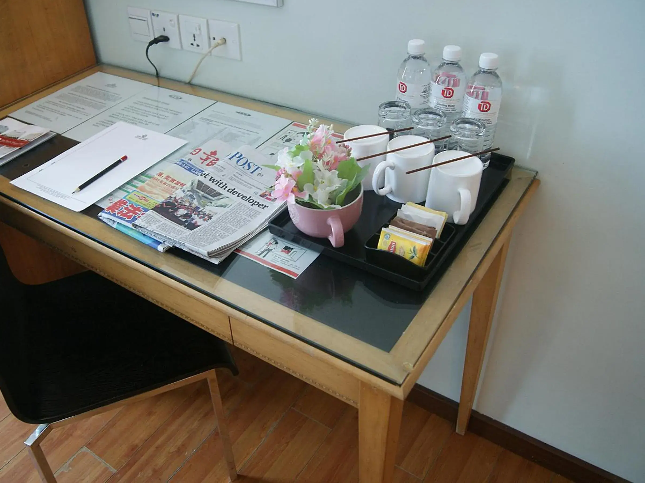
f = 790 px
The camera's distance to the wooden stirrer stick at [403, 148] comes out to 1.110 m.
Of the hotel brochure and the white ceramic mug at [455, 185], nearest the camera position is the white ceramic mug.
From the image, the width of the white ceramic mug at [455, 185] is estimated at 0.069 m.
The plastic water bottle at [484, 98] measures 0.052 m across.
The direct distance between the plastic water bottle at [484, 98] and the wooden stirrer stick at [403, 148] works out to 0.143 m.
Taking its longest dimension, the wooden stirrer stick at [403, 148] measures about 0.136 m.
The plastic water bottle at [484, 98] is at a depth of 1.133 m.
